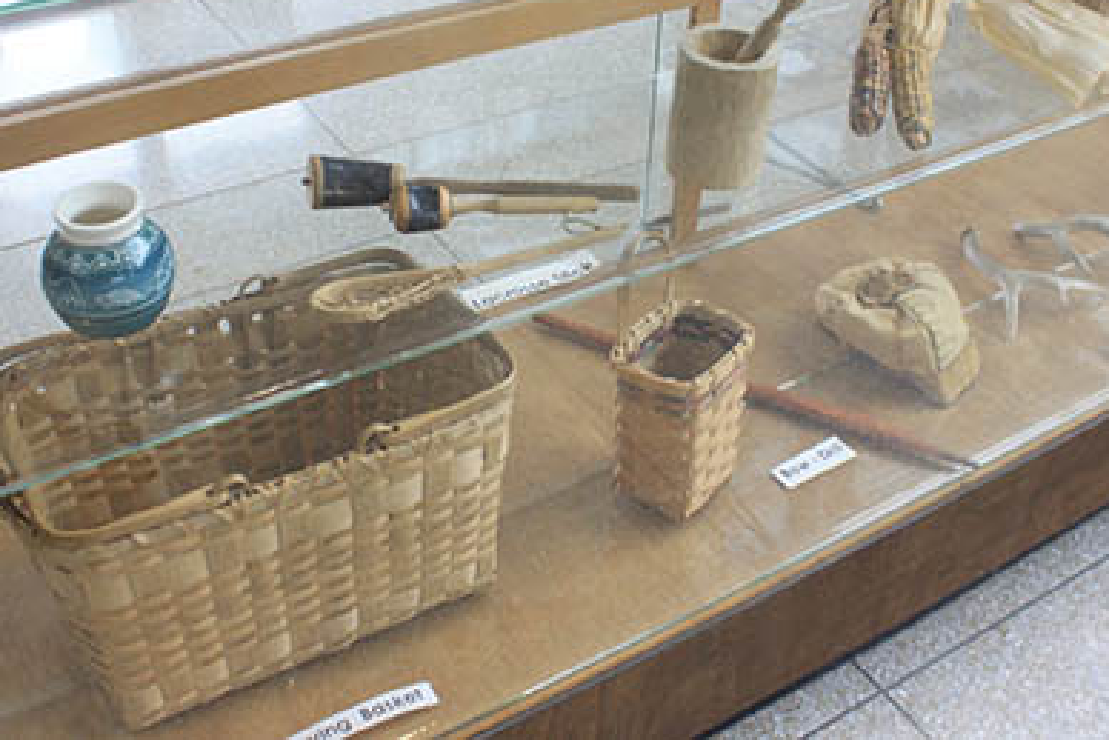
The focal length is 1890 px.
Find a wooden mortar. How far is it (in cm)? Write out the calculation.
Location: (721, 110)
Edge pixels: (713, 187), (730, 30)
Apparent span = √((730 − 713)² + (187 − 30)²) = 158 px
Physical span ≈ 14.7 cm
Depth = focal length × physical span ÷ apparent span = 1890 × 14.7 ÷ 158 = 175.8 cm
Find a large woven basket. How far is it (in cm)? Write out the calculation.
Location: (247, 490)
Edge pixels: (18, 524), (504, 450)
Apparent span = √((504 − 18)² + (524 − 450)²) = 492 px
Physical span ≈ 43.9 cm
Depth = focal length × physical span ÷ apparent span = 1890 × 43.9 ÷ 492 = 168.6 cm
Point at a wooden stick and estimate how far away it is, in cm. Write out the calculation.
Location: (784, 401)
Edge pixels: (538, 315), (973, 470)
Apparent span = √((973 − 538)² + (470 − 315)²) = 462 px
Physical span ≈ 51.2 cm
Depth = focal length × physical span ÷ apparent span = 1890 × 51.2 ÷ 462 = 209.5 cm
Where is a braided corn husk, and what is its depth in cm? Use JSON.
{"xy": [921, 27], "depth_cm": 198.0}
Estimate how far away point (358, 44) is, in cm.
186.1
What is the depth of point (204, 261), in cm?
175.0
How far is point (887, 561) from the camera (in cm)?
198.9
